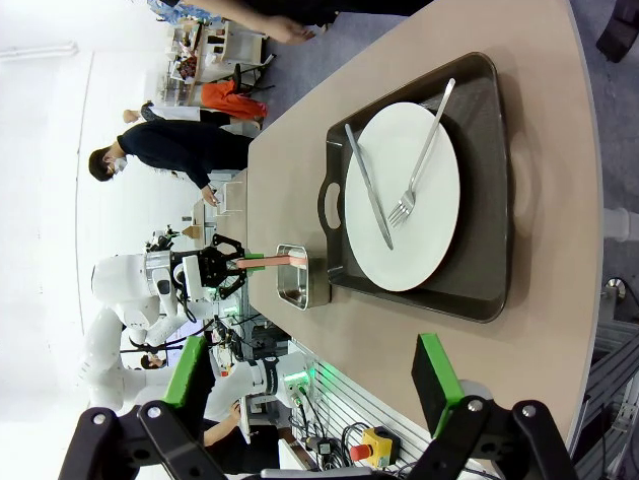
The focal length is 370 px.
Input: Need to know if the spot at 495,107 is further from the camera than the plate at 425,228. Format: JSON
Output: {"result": false}
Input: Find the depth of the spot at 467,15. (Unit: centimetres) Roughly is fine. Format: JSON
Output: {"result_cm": 38}
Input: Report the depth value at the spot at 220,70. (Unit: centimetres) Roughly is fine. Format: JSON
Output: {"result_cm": 415}
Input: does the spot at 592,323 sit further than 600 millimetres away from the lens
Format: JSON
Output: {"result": false}
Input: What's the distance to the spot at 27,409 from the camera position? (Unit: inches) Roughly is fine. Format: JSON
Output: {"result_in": 129}
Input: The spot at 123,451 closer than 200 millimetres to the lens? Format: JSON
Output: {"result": true}
